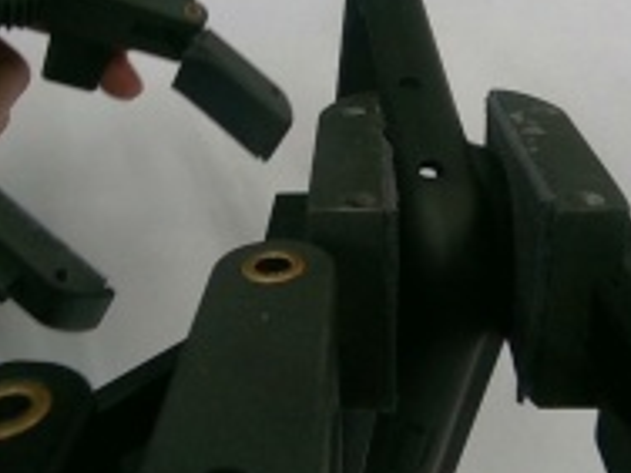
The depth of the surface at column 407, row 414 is 3.9 inches.
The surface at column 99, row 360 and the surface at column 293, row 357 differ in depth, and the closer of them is the surface at column 293, row 357.
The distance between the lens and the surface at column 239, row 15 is 16.3 inches.
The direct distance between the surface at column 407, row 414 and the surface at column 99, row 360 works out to 9.6 inches.
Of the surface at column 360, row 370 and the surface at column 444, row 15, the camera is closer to the surface at column 360, row 370.
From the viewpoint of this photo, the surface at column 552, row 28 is 13.2 inches away.
